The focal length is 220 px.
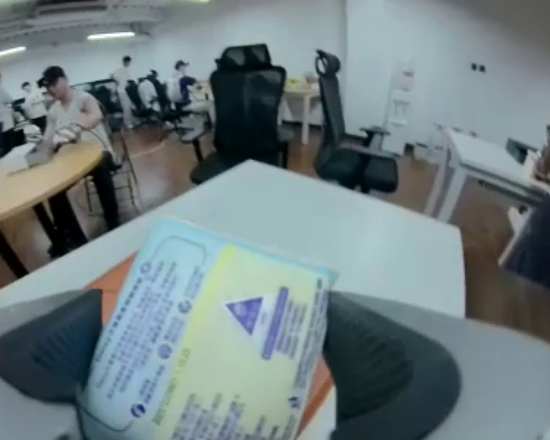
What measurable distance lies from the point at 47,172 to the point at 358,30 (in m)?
3.655

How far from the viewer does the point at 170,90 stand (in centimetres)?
326.2

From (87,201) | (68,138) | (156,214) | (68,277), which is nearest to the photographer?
(68,277)

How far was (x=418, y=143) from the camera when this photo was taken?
2768mm

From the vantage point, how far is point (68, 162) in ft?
2.362

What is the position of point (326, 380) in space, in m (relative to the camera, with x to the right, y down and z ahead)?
(0.068, 0.187, 0.242)

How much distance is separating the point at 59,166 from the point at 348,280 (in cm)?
116.8

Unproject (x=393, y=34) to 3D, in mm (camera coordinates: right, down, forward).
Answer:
(1702, -2282, 2255)

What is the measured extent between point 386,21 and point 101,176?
3.726 m

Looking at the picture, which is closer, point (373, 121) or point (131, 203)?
point (131, 203)

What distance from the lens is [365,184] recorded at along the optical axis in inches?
53.40

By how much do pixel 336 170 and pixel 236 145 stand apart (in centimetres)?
68.2

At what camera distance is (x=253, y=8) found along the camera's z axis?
2.858 metres

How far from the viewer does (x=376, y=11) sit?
2.155m

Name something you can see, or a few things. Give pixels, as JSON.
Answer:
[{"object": "orange box", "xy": [314, 389]}, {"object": "tissue pack", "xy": [209, 383]}]

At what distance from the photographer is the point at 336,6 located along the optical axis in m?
2.443

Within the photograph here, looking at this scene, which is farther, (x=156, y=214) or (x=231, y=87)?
(x=231, y=87)

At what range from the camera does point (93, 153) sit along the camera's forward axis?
0.812 meters
